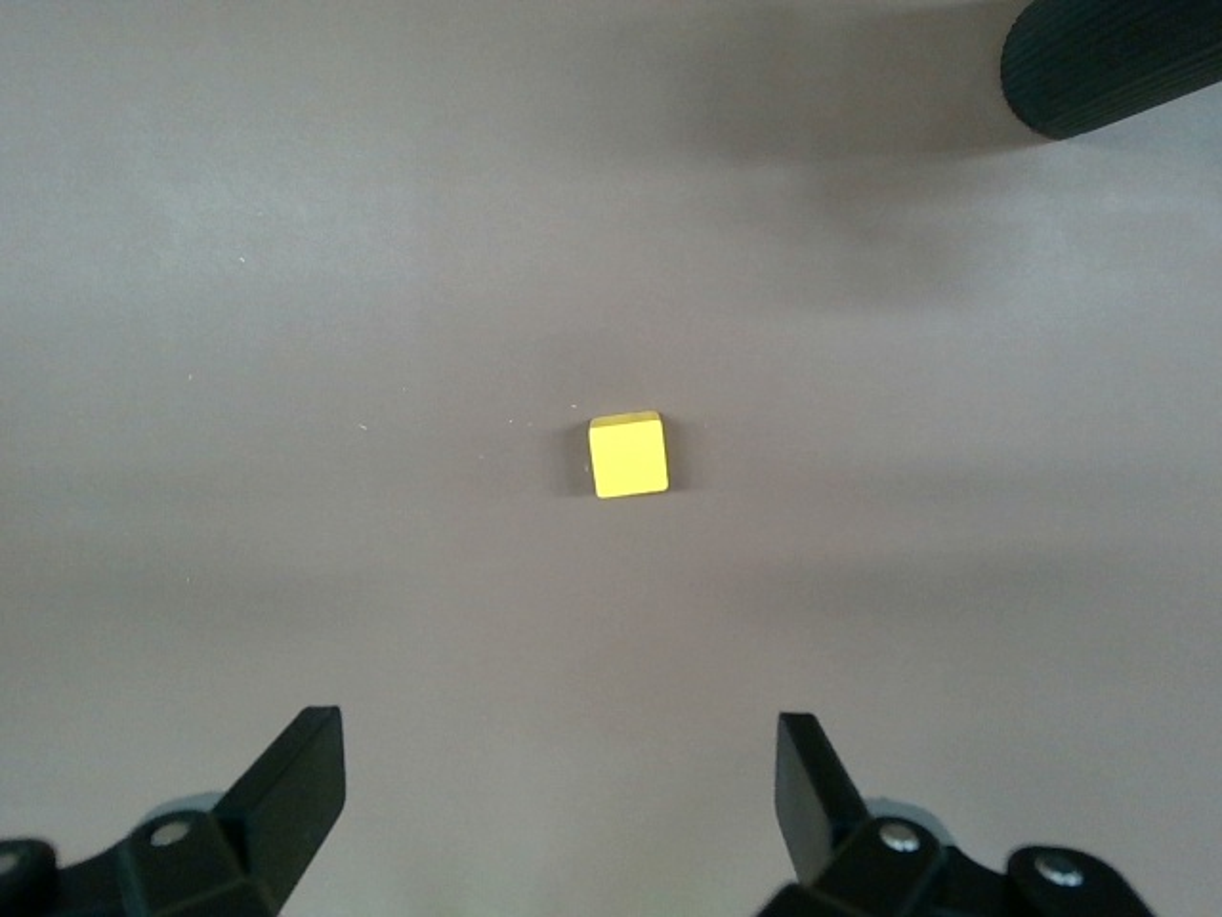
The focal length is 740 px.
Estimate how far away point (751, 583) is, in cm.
56.0
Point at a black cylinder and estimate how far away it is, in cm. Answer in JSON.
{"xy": [1089, 65], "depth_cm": 38.9}
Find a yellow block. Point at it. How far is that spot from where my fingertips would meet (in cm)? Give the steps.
Where the fingertips would meet: at (567, 730), depth ~ 16.4 cm
Yellow block: at (625, 440), depth ~ 48.1 cm
Ahead = object depth - fingertip depth = 48.1 - 16.4 = 31.7 cm
Right of the fingertips ~ 1.7 cm
Down from the fingertips ~ -7.3 cm
Distance = sqrt(ahead**2 + right**2 + down**2) = sqrt(31.7**2 + 1.7**2 + (-7.3)**2) = 32.6 cm
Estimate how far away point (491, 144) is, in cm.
49.5
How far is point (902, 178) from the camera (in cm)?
49.5
